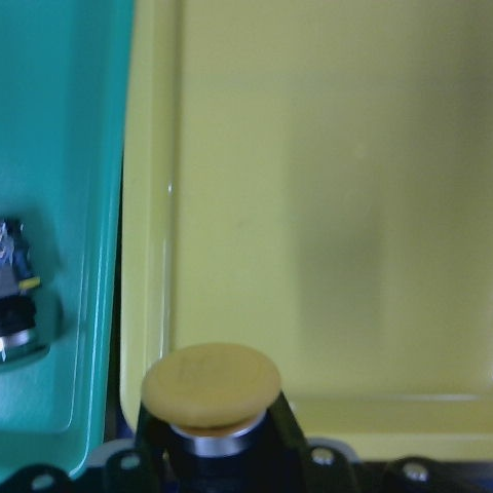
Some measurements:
Getting the TCP in line with the yellow tray seen at (308, 205) takes 6.3 centimetres to the right and 6.8 centimetres up.
The camera's distance to the yellow tray seen at (308, 205) comes out to 27.2 centimetres.
